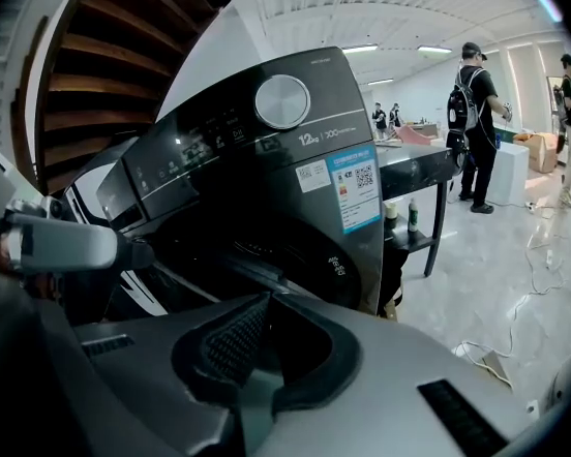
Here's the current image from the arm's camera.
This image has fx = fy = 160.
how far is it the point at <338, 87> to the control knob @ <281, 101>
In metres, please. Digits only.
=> 0.076
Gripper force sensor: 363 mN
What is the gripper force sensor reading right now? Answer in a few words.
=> 363 mN
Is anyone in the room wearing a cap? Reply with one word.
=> Yes
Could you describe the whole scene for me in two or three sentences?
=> A dark front-loading appliance with a silver dial and a blue label fills much of the view, tilted by the wide-angle camera, with grey gripper parts in the foreground. Behind it is a bright white room with a shiny floor, a dark table, cardboard boxes and loose cables. Several people in dark clothes are standing around in the background.
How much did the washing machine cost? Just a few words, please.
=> Can't tell from the photo.
